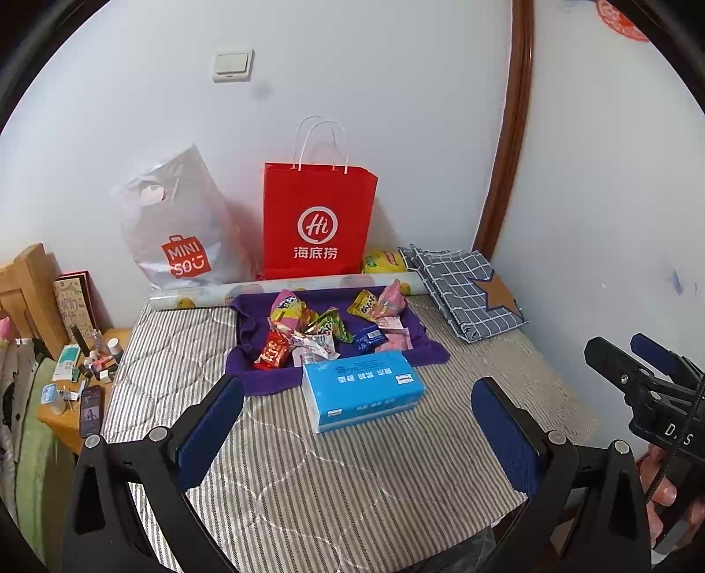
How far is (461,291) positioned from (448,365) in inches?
9.48

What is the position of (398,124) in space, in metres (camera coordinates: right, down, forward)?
(0.103, -0.453, 0.588)

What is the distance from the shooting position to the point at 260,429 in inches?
12.77

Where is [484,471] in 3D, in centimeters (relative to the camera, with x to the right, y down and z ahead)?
(18.2, 24.8, 30.5)

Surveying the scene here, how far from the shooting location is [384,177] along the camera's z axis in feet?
2.181

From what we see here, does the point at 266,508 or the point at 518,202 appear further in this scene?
the point at 518,202

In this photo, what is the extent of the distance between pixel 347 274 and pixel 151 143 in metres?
0.596

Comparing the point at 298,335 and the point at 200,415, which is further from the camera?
the point at 298,335

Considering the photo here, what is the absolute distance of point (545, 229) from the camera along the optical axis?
0.625 m

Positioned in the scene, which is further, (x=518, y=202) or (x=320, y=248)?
(x=518, y=202)

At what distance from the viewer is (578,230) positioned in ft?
1.702

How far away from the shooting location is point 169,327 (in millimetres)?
440

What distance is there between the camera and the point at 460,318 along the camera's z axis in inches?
22.05

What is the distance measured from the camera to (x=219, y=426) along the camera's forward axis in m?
0.081

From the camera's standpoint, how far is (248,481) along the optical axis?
25.7 cm

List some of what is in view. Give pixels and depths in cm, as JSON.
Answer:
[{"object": "striped quilted mattress", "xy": [309, 476], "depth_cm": 28.1}, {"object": "red packet", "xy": [274, 356], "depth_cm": 40.5}, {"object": "blue rectangular tissue pack", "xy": [365, 395], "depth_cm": 33.9}]

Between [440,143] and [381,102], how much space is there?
209 millimetres

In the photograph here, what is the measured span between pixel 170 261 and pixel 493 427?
1.917 feet
